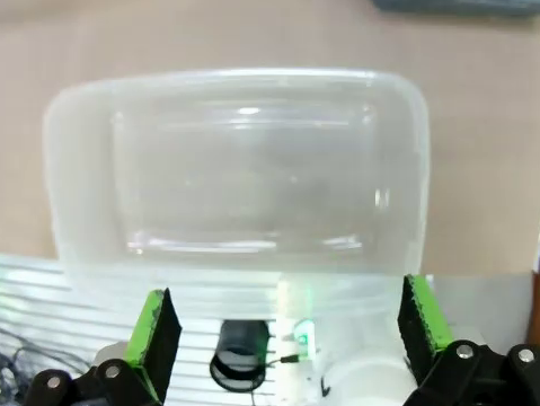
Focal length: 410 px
Which one is farther, camera-wise: pixel (x=106, y=223) or pixel (x=47, y=359)?

pixel (x=47, y=359)

I'd like to know which is nearer the camera: pixel (x=77, y=320) or pixel (x=16, y=124).

pixel (x=16, y=124)

Is distance camera to pixel (x=493, y=132) smaller than 70 centimetres? Yes or no?

Yes

What distance is pixel (x=453, y=51) from the camera at? Give it in centimeters.

38.4

Say the depth of pixel (x=368, y=220). Give it in centimeters.

43.2

how far between pixel (x=368, y=220) and pixel (x=106, y=223)
Give it in centimeters.

28.6

